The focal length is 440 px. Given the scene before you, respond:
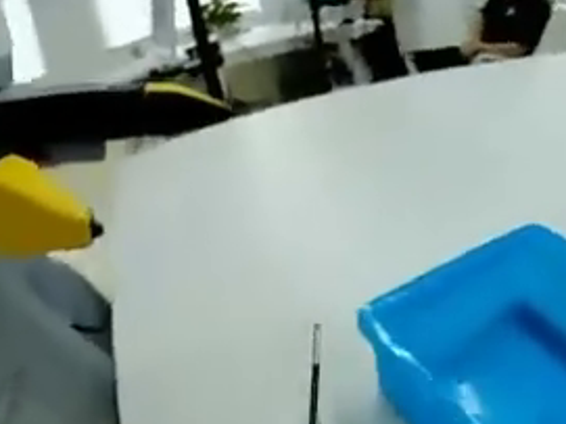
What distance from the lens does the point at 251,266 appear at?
1.096 feet

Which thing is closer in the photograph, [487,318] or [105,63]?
[487,318]

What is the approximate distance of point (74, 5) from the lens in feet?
11.174

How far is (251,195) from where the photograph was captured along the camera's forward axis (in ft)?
1.480

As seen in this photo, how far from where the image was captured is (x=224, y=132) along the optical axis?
0.679m

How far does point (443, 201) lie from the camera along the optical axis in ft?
1.196

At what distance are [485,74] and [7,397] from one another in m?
0.869

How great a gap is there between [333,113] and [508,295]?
47.5 cm

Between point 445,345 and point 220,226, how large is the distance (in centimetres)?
24.4

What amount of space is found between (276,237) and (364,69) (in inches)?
80.95

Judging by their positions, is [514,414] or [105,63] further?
[105,63]

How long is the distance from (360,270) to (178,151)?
42.1 cm

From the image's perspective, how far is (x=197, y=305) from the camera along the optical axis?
305 millimetres

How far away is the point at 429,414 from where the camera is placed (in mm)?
155

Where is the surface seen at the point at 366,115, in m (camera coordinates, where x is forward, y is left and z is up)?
(0.615, -0.118, 0.139)

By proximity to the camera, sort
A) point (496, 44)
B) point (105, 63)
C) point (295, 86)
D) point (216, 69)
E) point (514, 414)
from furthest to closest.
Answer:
point (105, 63) > point (295, 86) > point (496, 44) > point (216, 69) > point (514, 414)

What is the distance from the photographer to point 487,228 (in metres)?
0.316

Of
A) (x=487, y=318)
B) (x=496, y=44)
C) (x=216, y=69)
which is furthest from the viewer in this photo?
(x=496, y=44)

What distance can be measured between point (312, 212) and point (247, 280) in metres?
0.101

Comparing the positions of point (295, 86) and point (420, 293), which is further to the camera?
point (295, 86)

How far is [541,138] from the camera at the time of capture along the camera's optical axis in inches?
17.80

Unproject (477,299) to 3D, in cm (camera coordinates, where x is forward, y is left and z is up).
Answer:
(21.5, -10.3, -4.6)

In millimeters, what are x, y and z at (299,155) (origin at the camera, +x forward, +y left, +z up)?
(522, -19, 67)
